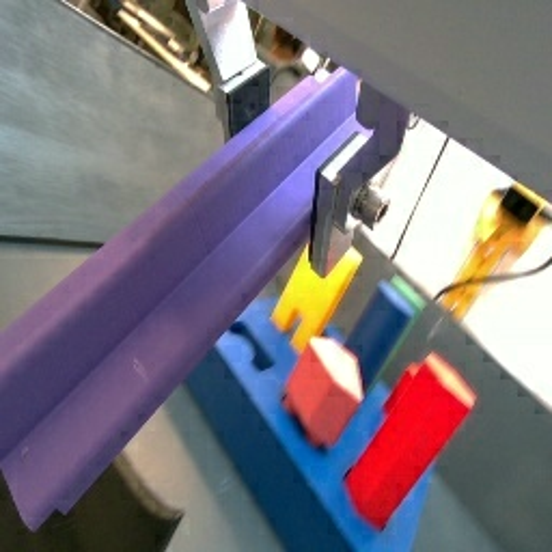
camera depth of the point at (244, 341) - 13 inches
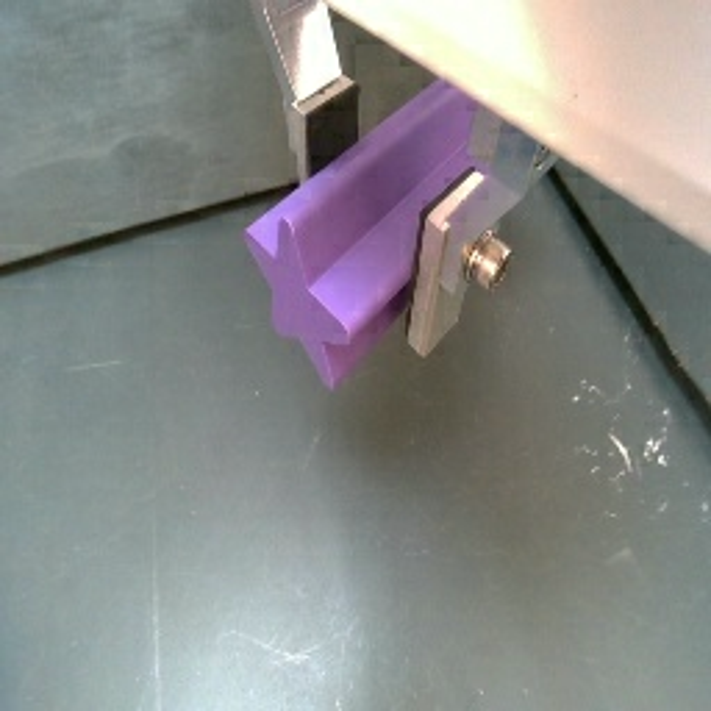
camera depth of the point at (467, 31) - 3 inches
